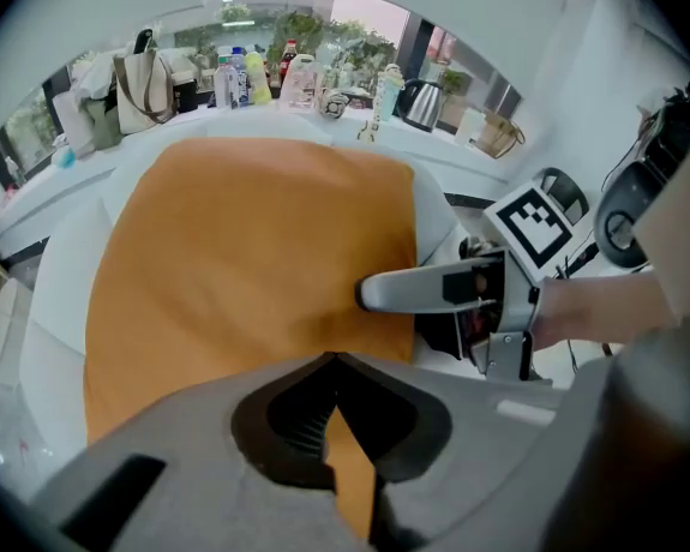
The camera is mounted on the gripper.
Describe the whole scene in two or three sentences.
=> A large orange cushion fills the middle of the view, with gripper parts in the foreground and a second gripper device reaching in from the right, bearing a black-and-white square marker. Behind it, bottles, a tote bag, a kettle and other items line a white ledge by a window. Green plants can be seen through the glass.
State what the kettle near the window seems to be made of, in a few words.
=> Shiny metal with black plastic parts
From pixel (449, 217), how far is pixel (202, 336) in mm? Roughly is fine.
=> 368
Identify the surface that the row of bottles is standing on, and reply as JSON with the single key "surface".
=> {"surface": "white window ledge"}
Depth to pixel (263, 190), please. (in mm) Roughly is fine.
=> 148
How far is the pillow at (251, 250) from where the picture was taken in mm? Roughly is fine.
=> 131
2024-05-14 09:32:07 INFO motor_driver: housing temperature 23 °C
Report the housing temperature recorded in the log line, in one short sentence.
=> The housing temperature was 23 °C.
